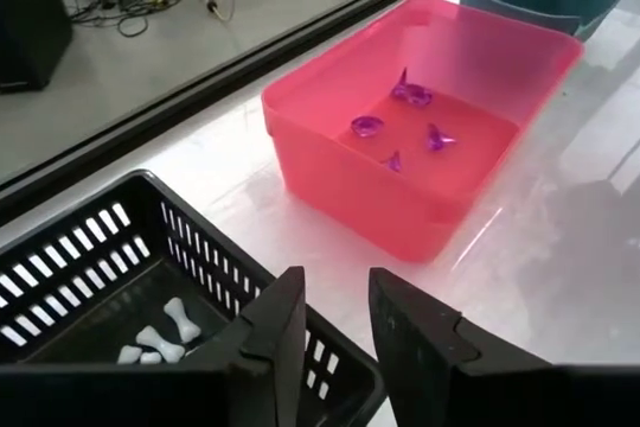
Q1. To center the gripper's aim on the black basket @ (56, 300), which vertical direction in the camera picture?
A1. down

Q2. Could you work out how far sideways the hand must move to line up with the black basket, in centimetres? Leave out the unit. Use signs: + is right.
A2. -13.1

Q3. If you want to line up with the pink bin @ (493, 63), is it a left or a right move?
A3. right

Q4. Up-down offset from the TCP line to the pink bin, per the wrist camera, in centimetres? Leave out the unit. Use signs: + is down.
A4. -6.6

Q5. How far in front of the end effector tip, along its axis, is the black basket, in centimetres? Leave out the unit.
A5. 6.3

